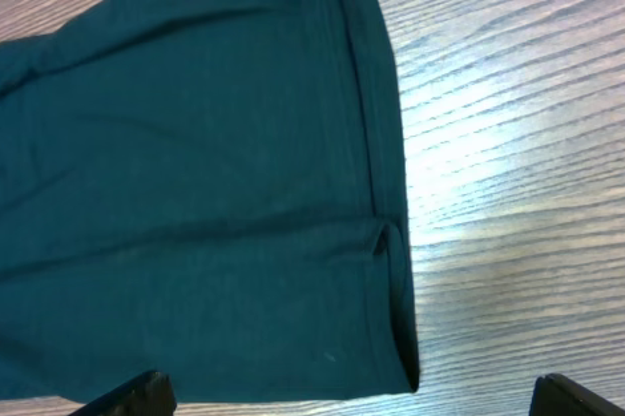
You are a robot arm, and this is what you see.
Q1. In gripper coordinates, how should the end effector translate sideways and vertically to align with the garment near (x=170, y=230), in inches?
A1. left: 5.5; down: 2.4

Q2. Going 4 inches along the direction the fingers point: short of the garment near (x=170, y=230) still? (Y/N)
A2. Y

